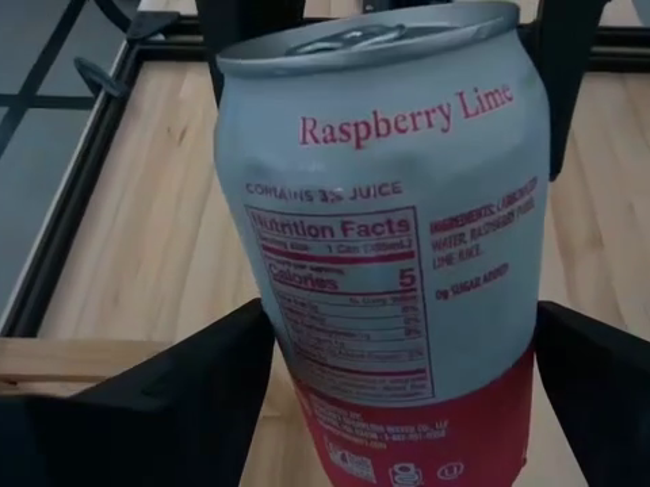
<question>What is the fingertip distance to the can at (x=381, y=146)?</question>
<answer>That's about 6.1 cm.</answer>
